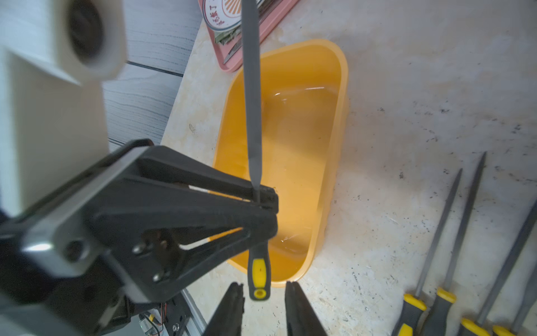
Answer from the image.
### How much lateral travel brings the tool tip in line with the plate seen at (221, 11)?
left: 8.6 cm

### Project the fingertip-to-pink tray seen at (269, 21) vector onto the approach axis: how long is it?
~33.1 cm

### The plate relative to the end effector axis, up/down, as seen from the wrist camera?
up: 18.5 cm

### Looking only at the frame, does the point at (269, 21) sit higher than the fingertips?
yes

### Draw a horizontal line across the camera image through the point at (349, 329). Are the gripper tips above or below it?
above

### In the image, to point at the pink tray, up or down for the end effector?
up

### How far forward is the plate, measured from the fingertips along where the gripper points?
~37.6 cm

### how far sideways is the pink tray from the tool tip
right: 0.4 cm

